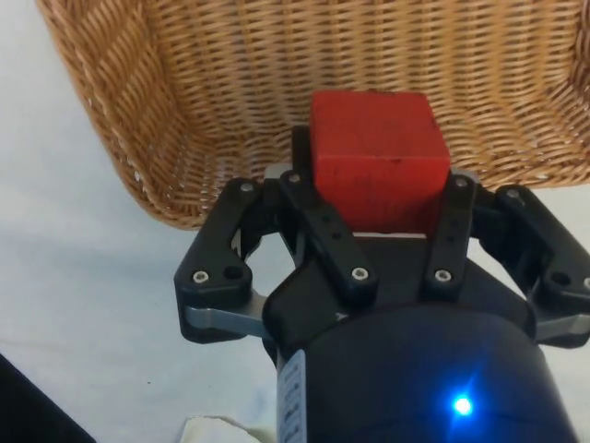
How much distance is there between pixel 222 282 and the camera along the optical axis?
5.77 inches

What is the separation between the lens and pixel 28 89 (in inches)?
14.03

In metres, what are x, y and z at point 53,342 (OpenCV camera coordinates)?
(-0.241, 0.109, 0.559)

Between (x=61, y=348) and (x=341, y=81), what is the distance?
0.405 m

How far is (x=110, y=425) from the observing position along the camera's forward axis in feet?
2.255

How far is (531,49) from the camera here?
12.81 inches

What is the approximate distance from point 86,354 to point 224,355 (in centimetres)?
14.0

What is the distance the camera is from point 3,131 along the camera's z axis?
14.93 inches

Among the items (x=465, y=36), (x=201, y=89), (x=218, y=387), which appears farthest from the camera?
(x=218, y=387)

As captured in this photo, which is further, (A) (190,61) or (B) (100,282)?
(B) (100,282)

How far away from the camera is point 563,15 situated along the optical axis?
0.310 meters

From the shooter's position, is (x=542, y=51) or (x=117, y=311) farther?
(x=117, y=311)

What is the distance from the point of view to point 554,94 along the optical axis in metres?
0.346

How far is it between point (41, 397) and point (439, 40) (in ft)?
1.867

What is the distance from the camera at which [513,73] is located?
336 mm

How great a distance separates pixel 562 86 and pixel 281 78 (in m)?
0.171

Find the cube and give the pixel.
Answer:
(378, 152)

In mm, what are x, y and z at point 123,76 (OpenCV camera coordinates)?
(-92, -83, 300)
